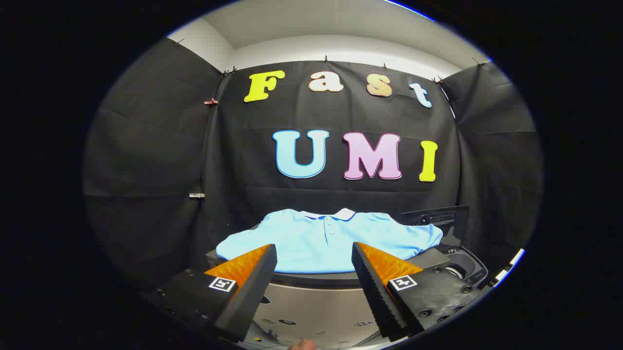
- Give the depth of the washer at (x=316, y=297) relative to the camera.
- I'd estimate 6.4 inches.
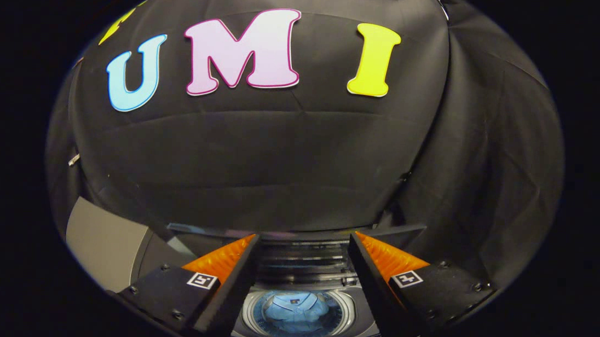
- Give the depth of the spot at (x=446, y=166) relative to the camera.
- I'd estimate 21.6 inches.
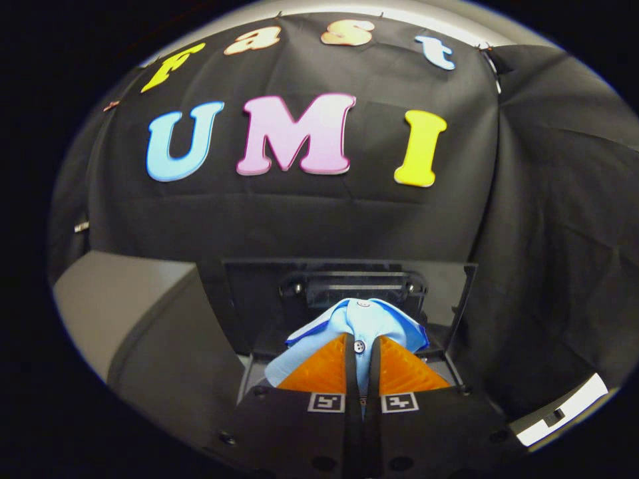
- Give the depth of the light blue shirt at (x=361, y=322) relative to the camera.
- I'd estimate 5.5 inches.
